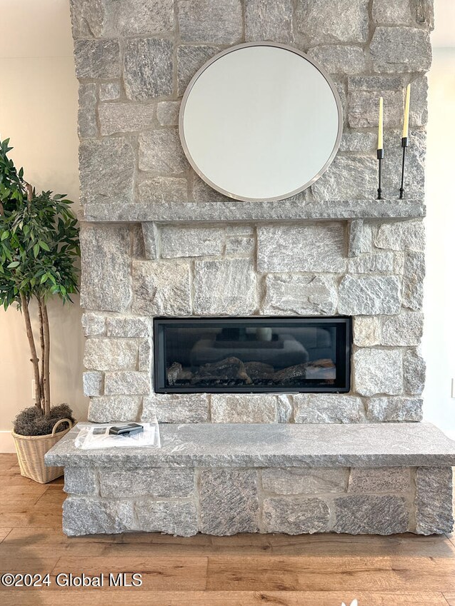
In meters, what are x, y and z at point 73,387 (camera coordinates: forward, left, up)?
(2.98, 0.96, -0.53)

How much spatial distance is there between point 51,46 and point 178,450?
234cm

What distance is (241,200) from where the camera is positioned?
2264 millimetres

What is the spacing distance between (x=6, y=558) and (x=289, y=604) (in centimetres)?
114

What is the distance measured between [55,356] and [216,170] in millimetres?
1569

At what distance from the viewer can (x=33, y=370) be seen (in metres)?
2.93

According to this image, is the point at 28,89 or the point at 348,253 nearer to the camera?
the point at 348,253

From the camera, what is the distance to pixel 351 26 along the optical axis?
223cm

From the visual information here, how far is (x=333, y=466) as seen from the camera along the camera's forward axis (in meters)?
2.01

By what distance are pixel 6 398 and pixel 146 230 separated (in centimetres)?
158

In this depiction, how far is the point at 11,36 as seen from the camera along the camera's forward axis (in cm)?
261

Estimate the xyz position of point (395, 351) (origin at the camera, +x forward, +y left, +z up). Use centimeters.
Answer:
(237, -83, -24)

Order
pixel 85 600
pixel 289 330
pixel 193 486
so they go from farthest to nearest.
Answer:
pixel 289 330 > pixel 193 486 > pixel 85 600

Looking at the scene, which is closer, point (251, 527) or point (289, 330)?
point (251, 527)

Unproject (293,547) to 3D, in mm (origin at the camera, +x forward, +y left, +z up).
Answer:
(1979, -275, -1014)

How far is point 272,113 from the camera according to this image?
88.4 inches

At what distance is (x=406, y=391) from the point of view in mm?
2370

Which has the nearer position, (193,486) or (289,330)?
(193,486)

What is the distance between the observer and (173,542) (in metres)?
2.03

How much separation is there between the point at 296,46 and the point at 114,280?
1.41 metres

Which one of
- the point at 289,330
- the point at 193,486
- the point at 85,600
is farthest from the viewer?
the point at 289,330

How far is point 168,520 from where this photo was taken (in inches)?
81.2

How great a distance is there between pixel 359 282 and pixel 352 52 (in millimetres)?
1078
